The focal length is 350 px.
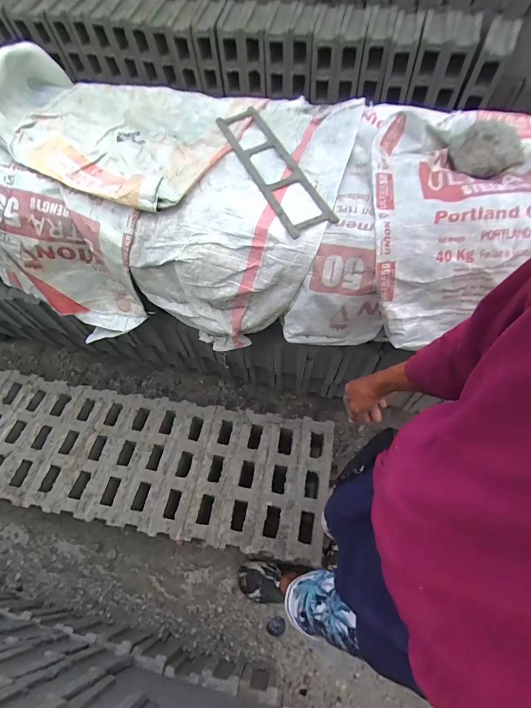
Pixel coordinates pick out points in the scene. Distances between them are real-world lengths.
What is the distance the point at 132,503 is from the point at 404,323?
35.28 inches

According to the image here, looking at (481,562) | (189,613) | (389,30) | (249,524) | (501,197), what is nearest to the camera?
(481,562)

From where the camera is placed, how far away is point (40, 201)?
2.236 ft

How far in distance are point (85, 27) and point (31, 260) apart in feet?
4.578

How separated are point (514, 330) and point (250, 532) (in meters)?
0.914

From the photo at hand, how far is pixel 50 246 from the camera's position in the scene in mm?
738

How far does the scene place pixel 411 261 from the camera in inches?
23.67

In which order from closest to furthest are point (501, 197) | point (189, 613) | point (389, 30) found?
point (501, 197), point (189, 613), point (389, 30)

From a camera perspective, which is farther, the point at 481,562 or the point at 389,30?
the point at 389,30

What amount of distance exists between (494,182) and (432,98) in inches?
52.73

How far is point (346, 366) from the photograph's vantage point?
1073mm

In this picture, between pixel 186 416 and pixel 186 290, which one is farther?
pixel 186 416

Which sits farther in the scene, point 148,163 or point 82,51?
point 82,51

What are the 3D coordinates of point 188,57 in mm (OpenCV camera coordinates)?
(-323, -1236, 1457)

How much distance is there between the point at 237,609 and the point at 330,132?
133.6 centimetres

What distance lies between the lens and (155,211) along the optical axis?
0.622 m

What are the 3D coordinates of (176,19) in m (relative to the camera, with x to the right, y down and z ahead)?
(-0.344, -1.290, 1.347)

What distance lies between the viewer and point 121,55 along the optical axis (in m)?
1.530

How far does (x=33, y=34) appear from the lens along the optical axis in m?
1.587

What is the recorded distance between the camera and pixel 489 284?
617mm

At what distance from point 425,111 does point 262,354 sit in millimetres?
717

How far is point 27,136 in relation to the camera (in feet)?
2.384

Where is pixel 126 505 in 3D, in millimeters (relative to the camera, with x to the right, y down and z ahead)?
(-406, 443, 1021)
